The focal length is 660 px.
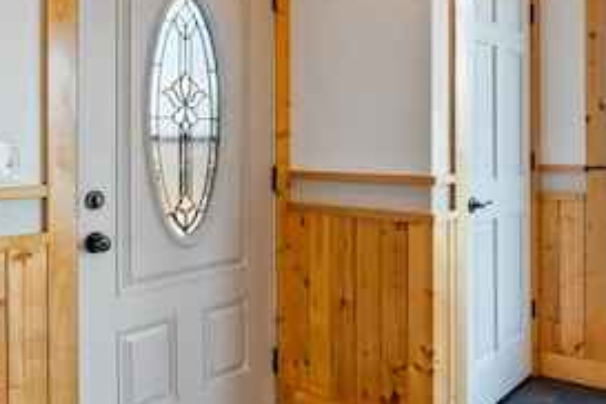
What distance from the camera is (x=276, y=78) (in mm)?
2785

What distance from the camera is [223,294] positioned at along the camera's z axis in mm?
2692

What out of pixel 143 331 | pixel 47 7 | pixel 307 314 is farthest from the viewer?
pixel 307 314

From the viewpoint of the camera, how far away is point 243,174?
271 cm

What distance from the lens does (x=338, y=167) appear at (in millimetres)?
2724

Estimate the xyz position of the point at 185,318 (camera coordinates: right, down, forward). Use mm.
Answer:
(-437, 430, 2563)

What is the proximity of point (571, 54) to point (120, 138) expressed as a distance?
2.20 meters

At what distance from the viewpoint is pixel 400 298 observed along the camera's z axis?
8.52ft

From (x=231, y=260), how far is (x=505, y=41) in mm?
1592

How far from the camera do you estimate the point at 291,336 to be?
116 inches

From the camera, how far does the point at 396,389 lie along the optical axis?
264 centimetres

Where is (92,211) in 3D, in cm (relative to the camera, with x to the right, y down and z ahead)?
(-69, 2, 223)

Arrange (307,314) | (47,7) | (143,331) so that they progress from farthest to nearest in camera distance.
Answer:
(307,314) → (143,331) → (47,7)

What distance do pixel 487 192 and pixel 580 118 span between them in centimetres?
71

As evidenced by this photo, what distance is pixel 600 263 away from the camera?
10.4ft

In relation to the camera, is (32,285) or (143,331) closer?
(32,285)

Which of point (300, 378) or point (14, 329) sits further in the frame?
point (300, 378)

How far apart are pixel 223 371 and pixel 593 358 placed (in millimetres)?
1825

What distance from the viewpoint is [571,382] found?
3.29 metres

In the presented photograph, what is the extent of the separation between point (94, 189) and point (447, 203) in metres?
1.30

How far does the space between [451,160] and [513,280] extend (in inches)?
37.2

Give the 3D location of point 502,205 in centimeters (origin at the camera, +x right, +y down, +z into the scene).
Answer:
(94, 1, 304)

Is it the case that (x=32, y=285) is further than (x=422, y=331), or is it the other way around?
(x=422, y=331)
